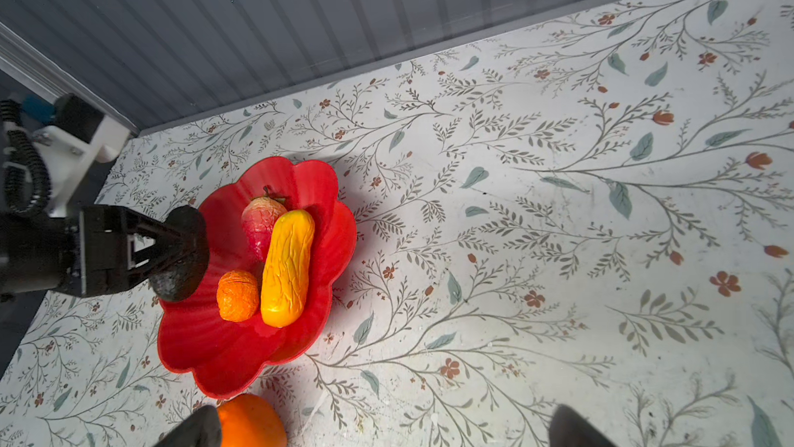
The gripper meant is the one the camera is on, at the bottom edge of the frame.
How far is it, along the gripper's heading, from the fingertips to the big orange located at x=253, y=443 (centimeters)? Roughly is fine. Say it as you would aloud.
ten centimetres
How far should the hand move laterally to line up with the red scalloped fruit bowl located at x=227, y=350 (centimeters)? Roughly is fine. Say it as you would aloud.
sixteen centimetres to the left
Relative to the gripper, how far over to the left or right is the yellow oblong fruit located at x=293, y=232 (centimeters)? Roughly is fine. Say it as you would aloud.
ten centimetres to the left
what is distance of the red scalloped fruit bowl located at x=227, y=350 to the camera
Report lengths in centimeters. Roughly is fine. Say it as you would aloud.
thirty-five centimetres
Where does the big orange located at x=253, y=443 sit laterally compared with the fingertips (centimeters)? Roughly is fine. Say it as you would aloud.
ten centimetres to the left
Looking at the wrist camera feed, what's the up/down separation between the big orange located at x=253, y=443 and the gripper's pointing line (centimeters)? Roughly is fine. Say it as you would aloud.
seventeen centimetres down
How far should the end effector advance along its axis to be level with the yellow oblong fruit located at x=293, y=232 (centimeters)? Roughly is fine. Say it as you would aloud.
twenty-six centimetres
